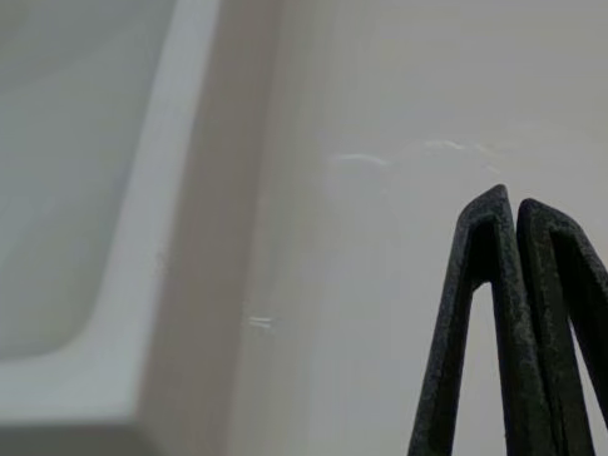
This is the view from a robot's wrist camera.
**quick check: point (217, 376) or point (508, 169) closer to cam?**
Looks like point (217, 376).

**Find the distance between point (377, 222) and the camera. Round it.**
That's 28 cm.

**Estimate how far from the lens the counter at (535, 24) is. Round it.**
Its depth is about 32 cm.

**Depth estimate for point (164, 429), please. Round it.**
Somewhere near 20 cm.

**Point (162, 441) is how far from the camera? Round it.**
Depth: 20 cm.

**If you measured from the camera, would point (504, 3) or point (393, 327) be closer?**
Point (393, 327) is nearer the lens.

